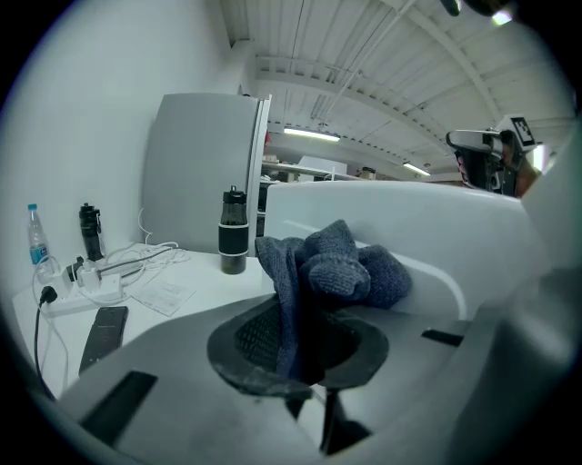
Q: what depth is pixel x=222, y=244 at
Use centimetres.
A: 38.5 centimetres
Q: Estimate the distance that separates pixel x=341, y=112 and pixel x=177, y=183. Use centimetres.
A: 296.8 centimetres
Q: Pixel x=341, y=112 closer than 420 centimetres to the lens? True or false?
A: true
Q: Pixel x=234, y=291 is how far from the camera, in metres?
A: 0.330 metres
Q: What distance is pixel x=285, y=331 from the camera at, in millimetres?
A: 82 millimetres
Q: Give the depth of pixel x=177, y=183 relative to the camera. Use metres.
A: 0.483 metres
